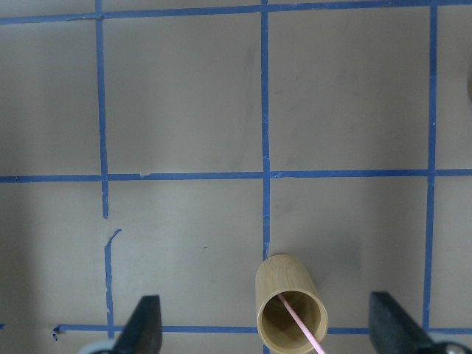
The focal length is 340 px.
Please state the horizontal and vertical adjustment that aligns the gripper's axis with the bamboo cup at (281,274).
right by 0.043 metres, down by 0.096 metres
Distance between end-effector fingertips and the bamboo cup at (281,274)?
~0.285 metres
